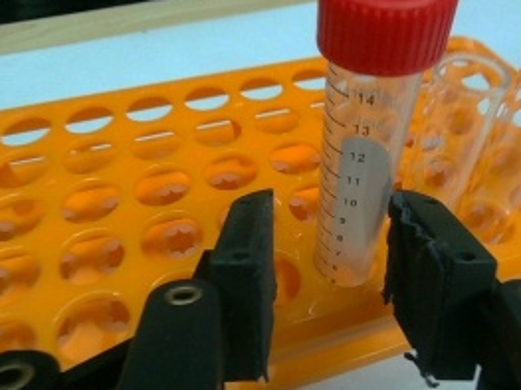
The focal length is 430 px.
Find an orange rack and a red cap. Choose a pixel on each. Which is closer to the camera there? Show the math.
Orange rack: pixel (56, 200), depth ≈ 13.6 cm
Red cap: pixel (385, 18), depth ≈ 6.0 cm
Depths: 6.0 < 13.6
Answer: red cap
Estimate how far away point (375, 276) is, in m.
0.12
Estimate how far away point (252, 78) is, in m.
0.18
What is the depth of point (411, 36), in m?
0.06
